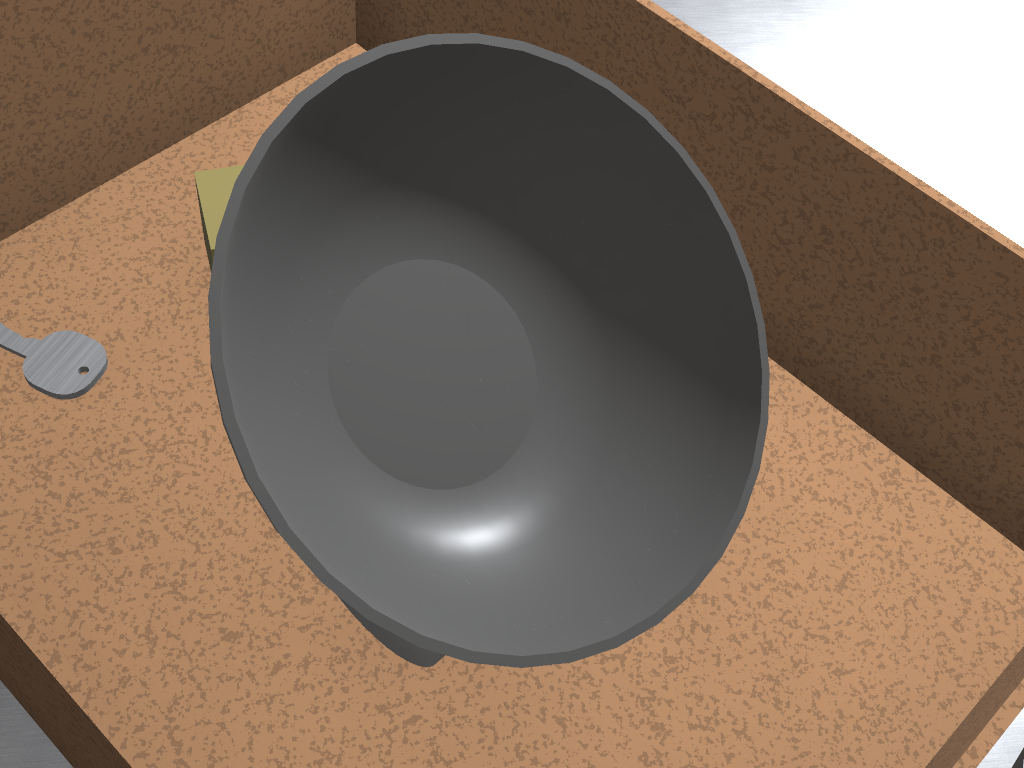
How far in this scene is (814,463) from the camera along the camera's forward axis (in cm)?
50.4

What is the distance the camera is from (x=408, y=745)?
1.395 ft

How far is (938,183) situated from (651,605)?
1.064 ft

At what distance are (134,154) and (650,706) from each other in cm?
31.5

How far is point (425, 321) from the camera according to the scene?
40.2 cm

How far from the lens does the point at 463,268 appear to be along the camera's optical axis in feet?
1.352

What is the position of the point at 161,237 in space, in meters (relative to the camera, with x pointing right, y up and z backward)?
(-0.144, 0.060, -0.542)

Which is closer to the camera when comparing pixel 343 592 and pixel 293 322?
pixel 343 592

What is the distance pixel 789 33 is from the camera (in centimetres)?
66.0

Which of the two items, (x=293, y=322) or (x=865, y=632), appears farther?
(x=865, y=632)

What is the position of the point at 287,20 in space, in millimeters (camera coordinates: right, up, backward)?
(-99, 160, -578)

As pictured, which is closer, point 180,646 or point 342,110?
point 342,110

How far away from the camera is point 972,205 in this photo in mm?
599

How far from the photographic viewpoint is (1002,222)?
0.594 m

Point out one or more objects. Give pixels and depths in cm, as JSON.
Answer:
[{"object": "bowl", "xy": [488, 350], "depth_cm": 41.1}]

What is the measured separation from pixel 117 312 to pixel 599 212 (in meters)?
0.211

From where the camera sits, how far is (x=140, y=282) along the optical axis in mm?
527

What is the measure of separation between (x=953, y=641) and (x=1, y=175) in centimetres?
39.7
